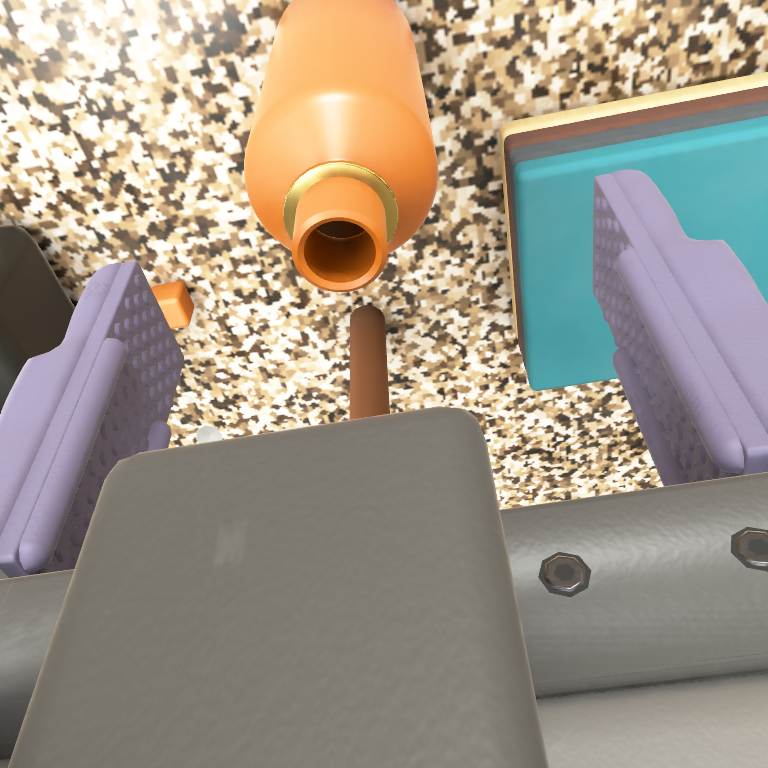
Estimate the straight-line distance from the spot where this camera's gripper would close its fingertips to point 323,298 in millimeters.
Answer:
162

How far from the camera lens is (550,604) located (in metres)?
0.066

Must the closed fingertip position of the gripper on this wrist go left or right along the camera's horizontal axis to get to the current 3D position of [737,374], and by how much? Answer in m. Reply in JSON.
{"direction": "right", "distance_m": 0.050}

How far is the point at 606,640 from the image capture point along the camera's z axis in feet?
0.205

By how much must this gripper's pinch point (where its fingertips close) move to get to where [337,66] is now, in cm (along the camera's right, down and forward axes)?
(-0.8, -5.0, 1.2)

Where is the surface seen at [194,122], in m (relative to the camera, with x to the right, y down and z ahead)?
(-0.069, -0.095, 0.262)

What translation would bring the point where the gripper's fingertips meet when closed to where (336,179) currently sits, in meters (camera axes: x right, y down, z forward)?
(-0.008, -0.020, -0.001)

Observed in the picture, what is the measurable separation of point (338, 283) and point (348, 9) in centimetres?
9.5

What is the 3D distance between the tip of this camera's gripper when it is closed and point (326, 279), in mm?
10

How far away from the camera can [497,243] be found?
0.300m

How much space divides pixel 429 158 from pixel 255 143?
0.134 feet

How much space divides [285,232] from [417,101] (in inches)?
1.81

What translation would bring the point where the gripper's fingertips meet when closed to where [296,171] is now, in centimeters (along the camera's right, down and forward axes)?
(-1.7, -2.4, 0.6)

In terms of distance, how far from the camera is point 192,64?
0.248m

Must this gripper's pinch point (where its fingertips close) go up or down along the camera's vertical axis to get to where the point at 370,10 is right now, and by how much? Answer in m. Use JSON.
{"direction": "up", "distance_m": 0.084}

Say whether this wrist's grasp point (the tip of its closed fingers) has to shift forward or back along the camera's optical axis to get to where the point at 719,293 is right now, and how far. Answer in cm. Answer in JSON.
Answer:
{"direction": "back", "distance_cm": 4.8}

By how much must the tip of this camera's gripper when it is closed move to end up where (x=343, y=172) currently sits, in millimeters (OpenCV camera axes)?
(-6, -22, 0)

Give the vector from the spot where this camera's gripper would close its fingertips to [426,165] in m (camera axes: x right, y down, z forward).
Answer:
(0.013, -0.028, 0.014)

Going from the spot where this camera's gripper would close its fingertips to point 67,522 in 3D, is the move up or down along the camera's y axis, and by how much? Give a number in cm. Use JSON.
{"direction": "down", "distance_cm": 4.5}

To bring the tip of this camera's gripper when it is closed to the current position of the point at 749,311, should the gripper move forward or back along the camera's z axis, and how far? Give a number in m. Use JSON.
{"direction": "back", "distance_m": 0.052}
